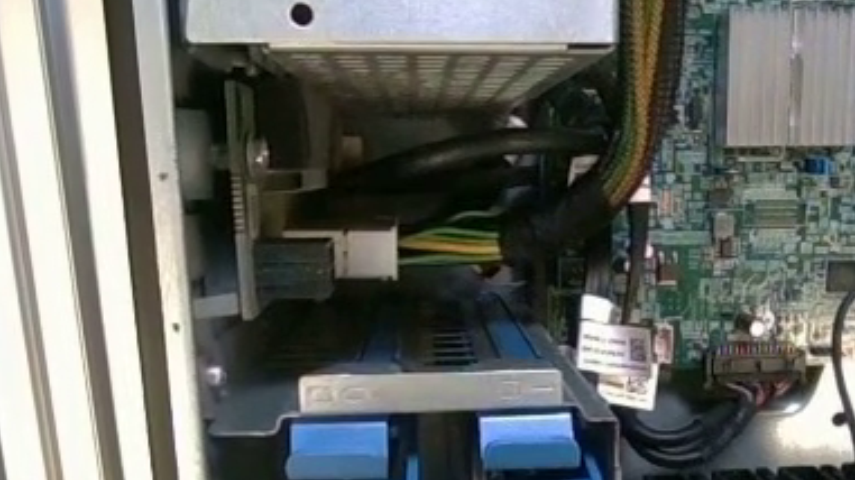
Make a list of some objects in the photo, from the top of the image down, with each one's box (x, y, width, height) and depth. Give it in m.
black cable bundle: [337, 128, 269, 65]; 0.195 m
black cable bundle: [619, 386, 140, 85]; 0.285 m

